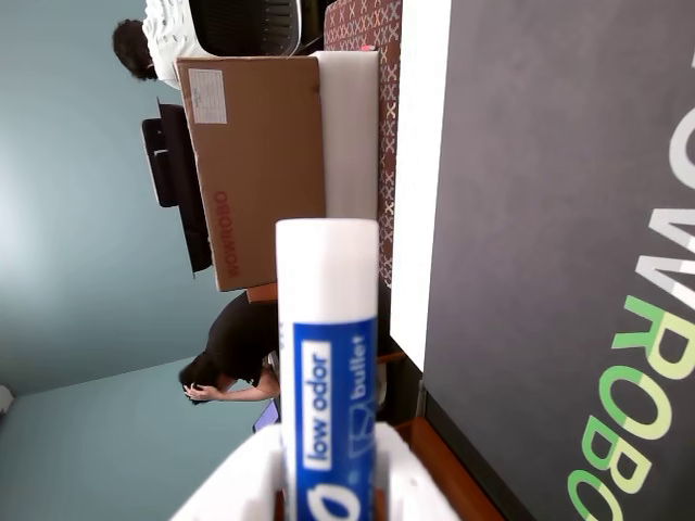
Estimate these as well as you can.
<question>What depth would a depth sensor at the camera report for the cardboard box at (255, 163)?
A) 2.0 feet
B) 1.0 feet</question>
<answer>A)</answer>
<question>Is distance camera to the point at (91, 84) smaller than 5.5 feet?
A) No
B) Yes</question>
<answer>A)</answer>
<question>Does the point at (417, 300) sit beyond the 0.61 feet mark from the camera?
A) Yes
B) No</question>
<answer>A)</answer>
